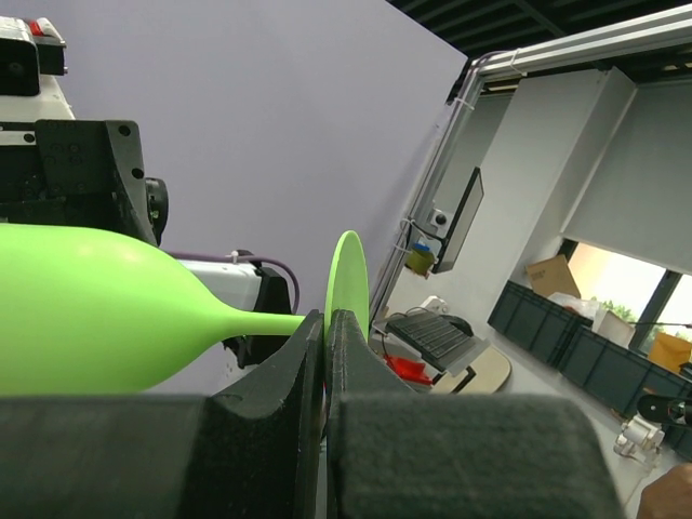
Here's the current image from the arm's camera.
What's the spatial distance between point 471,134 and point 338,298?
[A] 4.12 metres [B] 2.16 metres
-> A
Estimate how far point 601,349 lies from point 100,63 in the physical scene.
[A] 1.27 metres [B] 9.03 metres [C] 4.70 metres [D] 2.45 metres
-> D
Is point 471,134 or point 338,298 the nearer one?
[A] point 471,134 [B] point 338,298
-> B
